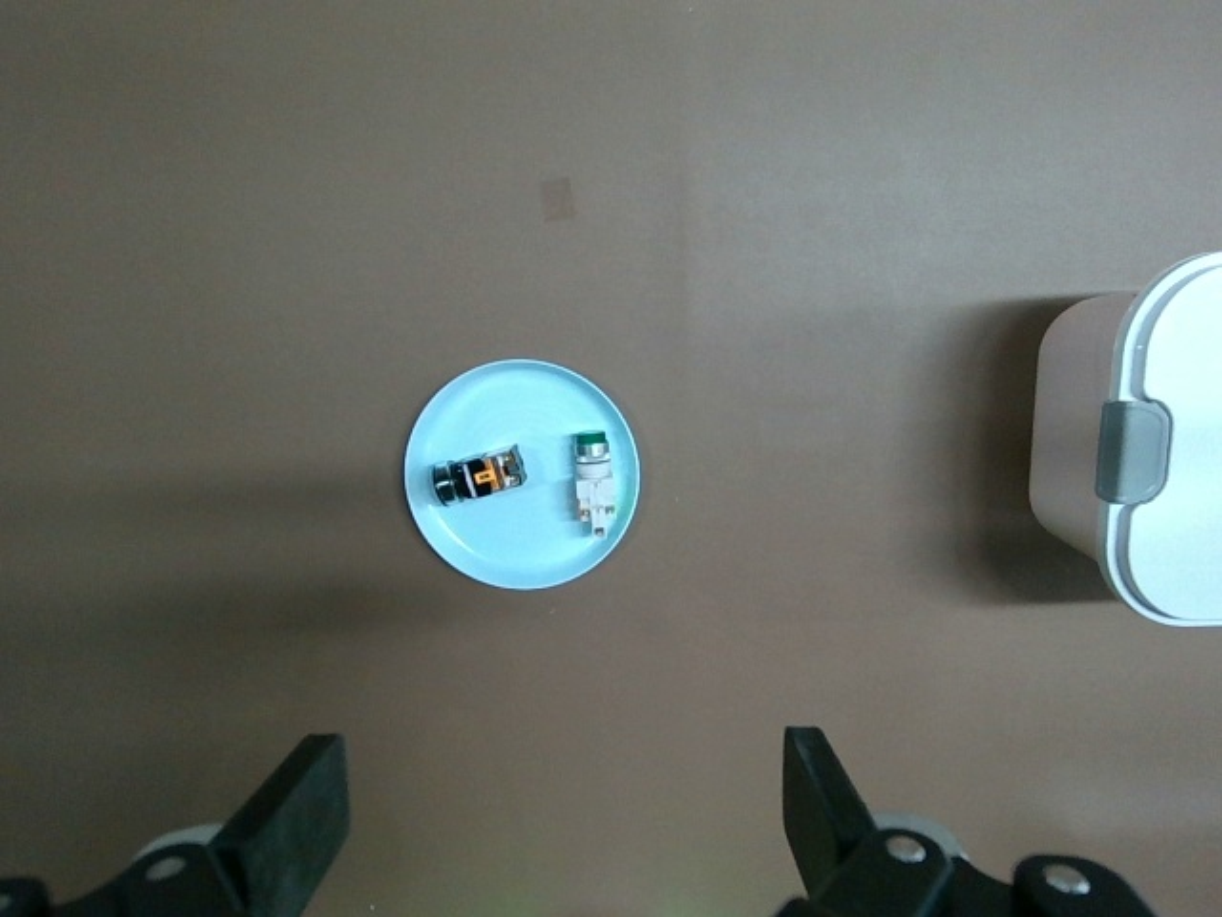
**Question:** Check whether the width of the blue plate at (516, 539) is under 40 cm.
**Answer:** yes

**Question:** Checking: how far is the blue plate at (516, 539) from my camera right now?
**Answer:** roughly 61 cm

